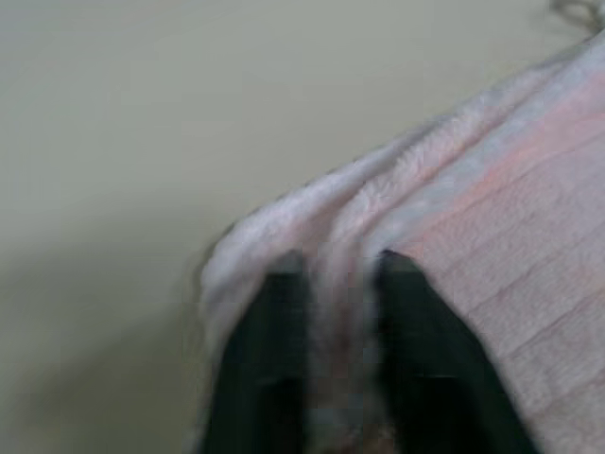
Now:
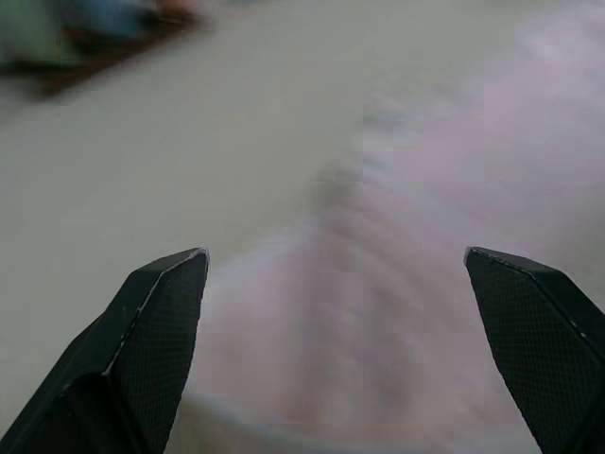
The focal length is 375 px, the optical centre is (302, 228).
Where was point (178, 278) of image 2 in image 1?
on the gripper
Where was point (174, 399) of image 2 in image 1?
on the gripper
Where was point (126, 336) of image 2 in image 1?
on the gripper
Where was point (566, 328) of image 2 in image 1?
on the gripper
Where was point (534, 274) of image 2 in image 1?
on the gripper
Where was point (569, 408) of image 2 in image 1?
on the gripper
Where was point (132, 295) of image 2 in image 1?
on the gripper
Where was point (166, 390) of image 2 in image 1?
on the gripper
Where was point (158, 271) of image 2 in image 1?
on the gripper
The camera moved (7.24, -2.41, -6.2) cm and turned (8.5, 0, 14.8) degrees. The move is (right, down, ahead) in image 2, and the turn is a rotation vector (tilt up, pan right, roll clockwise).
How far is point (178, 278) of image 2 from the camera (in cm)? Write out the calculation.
Match in image 1: it moves with the camera, so can't triangulate
Estimated depth ≈ 8.2 cm
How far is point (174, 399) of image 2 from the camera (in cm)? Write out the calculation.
Match in image 1: it moves with the camera, so can't triangulate
Estimated depth ≈ 7.6 cm
